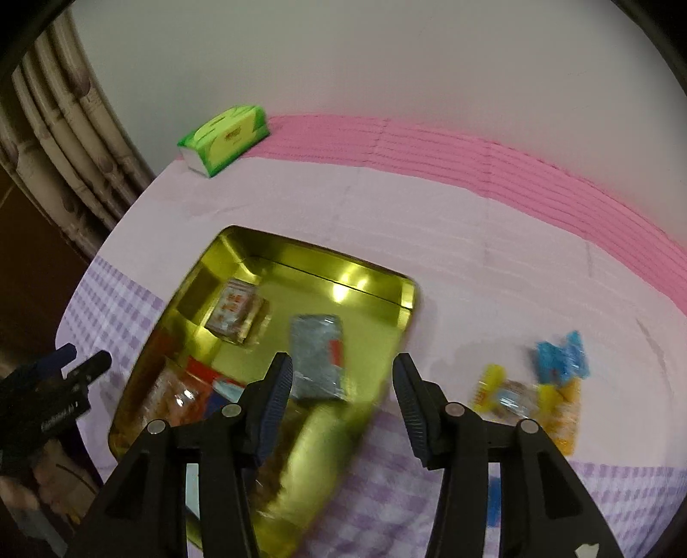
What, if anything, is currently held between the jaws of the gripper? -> Nothing.
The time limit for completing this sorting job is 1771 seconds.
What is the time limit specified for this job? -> 1771 seconds
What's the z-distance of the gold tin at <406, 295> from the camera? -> Approx. 17.8 cm.
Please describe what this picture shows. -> A black gripper is positioned above a table with a pink and checked cloth, on which stand a shiny gold container holding several wrapped items, a few small colourful packets and a green and yellow box.
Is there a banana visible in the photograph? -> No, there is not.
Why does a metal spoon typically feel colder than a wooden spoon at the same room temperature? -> Metal conducts heat away from the hand more rapidly than wood does.
